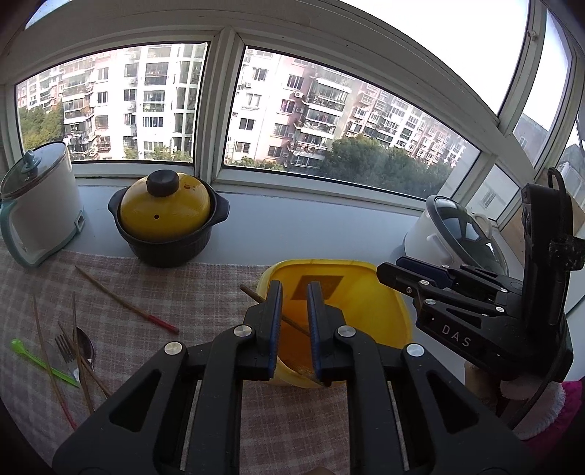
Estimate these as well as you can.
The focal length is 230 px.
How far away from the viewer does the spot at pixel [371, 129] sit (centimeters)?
49.5 centimeters
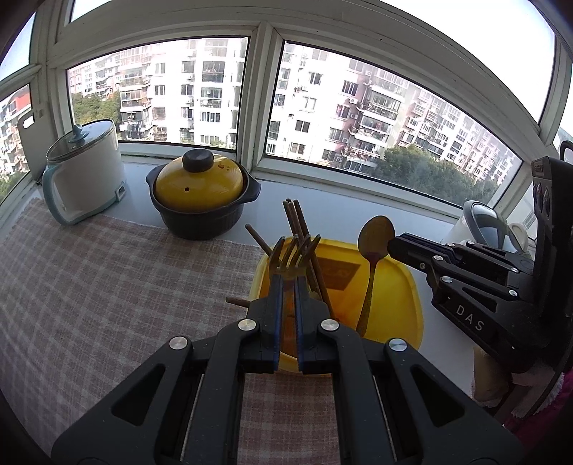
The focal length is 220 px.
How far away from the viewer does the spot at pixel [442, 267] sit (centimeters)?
11.0 centimeters
